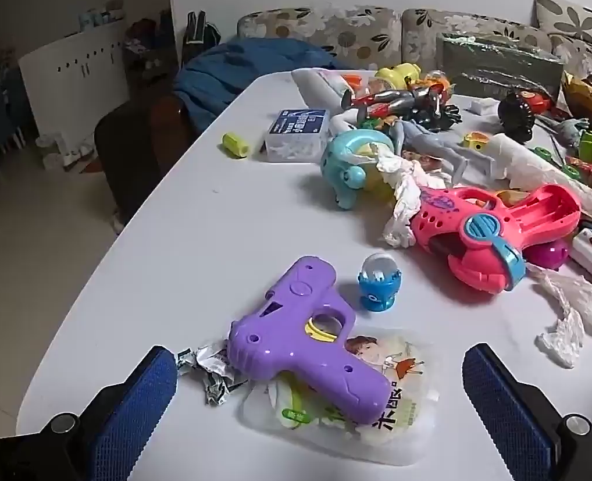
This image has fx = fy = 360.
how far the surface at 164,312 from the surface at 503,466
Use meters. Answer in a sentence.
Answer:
The straight-line distance between the surface at 164,312 and the surface at 503,466 is 0.22 metres.
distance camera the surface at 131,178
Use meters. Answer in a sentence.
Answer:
The surface at 131,178 appears at a camera distance of 1.29 metres.
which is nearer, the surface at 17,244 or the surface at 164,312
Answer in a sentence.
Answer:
Of the surface at 17,244 and the surface at 164,312, the shallower in depth is the surface at 164,312.
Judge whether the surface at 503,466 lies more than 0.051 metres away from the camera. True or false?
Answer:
True.
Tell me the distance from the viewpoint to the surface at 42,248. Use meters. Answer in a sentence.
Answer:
The picture puts the surface at 42,248 at a depth of 1.56 metres.
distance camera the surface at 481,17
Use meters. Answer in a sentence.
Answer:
The depth at the surface at 481,17 is 1.28 metres.
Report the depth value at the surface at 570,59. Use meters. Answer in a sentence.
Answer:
Looking through the camera, the surface at 570,59 is about 1.21 metres away.
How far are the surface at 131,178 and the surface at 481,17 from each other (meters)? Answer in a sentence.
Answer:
The surface at 131,178 and the surface at 481,17 sit about 1.72 metres from each other.
